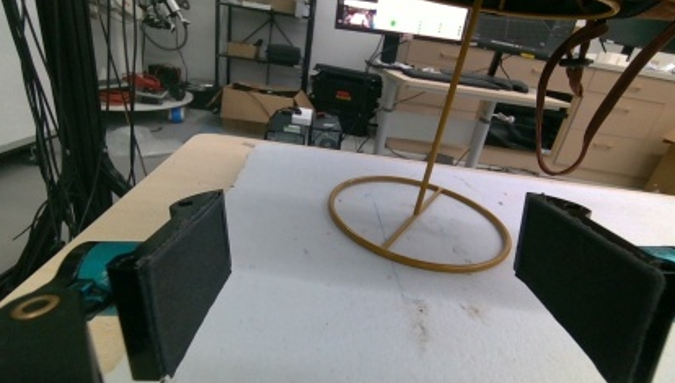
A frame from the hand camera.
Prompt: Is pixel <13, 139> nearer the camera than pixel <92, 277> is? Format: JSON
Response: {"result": false}

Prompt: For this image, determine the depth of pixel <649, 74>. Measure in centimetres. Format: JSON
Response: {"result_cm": 252}

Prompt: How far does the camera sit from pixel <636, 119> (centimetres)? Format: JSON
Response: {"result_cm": 264}

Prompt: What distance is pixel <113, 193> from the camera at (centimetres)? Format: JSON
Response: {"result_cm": 117}

